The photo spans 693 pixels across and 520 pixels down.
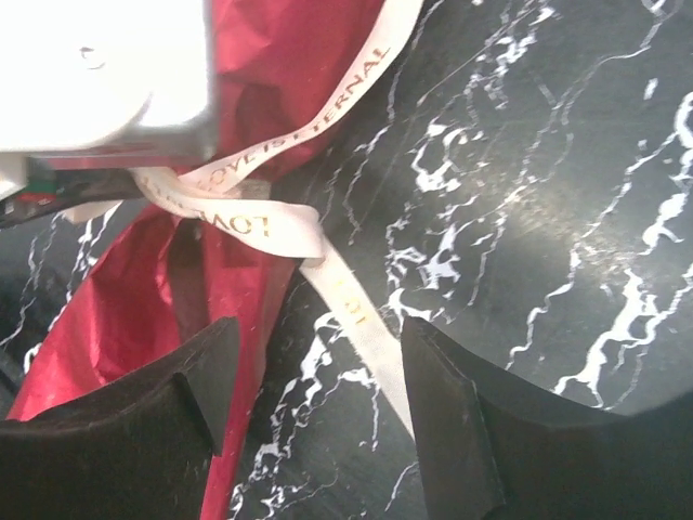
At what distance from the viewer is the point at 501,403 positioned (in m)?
0.076

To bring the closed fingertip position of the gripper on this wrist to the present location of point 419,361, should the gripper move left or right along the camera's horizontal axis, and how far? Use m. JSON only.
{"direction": "right", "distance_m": 0.033}

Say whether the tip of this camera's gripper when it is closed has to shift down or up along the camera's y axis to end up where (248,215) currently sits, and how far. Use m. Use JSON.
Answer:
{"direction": "up", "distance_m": 0.038}

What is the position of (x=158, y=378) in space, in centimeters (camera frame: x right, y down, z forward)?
(-3.7, 2.3, 9.1)

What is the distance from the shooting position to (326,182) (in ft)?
0.982

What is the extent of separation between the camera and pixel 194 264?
25.3cm

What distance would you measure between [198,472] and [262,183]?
20.6 centimetres

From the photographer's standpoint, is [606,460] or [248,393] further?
[248,393]

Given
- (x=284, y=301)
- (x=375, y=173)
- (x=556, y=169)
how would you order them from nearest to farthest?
(x=556, y=169) → (x=375, y=173) → (x=284, y=301)

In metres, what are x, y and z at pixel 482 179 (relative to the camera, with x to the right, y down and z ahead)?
(0.077, -0.046, 0.271)

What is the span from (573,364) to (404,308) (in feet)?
0.319

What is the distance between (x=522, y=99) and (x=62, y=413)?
0.865 feet

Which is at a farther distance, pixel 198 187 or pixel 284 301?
pixel 284 301

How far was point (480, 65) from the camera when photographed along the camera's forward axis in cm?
26.9

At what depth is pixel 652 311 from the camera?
24.9cm

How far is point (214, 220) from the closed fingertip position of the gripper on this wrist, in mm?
77

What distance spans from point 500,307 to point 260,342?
13.7 cm

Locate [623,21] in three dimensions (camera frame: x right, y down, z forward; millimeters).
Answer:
(142, -123, 248)

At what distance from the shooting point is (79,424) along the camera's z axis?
64 millimetres

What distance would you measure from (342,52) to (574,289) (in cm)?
17.6

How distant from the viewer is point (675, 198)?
0.244 metres

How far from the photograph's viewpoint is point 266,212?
199 millimetres

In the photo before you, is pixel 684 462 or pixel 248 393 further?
pixel 248 393

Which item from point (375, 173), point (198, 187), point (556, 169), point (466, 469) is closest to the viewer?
point (466, 469)

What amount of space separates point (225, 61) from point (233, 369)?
5.41 inches

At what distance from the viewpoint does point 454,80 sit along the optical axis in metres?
0.274

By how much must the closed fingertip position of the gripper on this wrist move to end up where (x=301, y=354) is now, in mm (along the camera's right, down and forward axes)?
(-16, 44, 161)
